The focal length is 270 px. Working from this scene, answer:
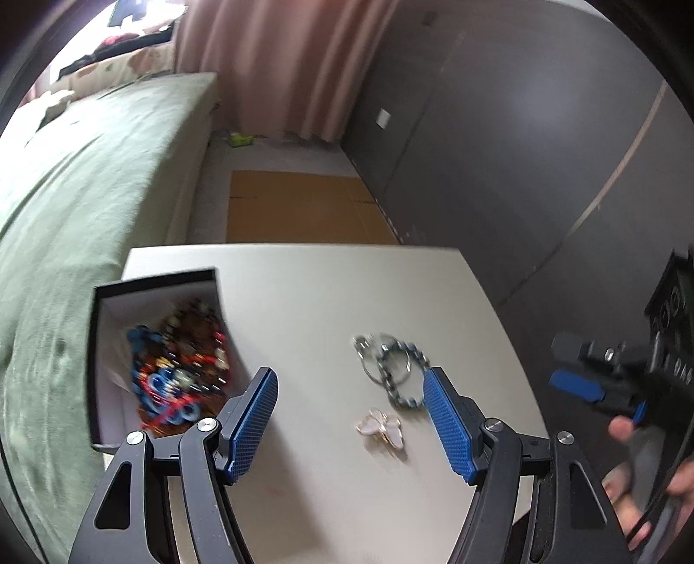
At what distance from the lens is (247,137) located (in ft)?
4.023

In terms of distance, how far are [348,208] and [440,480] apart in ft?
3.583

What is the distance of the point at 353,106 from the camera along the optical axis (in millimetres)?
1291

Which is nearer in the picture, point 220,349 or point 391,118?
point 220,349

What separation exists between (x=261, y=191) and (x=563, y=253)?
1101 mm

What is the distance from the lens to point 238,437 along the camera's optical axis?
2.76 inches

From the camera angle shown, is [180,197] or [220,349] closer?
[220,349]

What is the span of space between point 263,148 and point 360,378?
1.481 m

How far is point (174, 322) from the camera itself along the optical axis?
0.161 meters

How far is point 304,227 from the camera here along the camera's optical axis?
967 millimetres

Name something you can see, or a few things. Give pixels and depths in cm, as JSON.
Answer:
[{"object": "box", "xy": [152, 347], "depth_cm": 15.0}]

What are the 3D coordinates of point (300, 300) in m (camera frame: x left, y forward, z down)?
(0.046, 0.250, -0.001)

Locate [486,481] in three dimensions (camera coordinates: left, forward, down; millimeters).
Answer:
(-35, 50, 46)

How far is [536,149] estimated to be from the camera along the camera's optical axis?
0.471m

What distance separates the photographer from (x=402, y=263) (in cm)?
32.4

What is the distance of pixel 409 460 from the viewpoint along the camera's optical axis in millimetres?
188

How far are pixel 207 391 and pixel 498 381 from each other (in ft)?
0.933
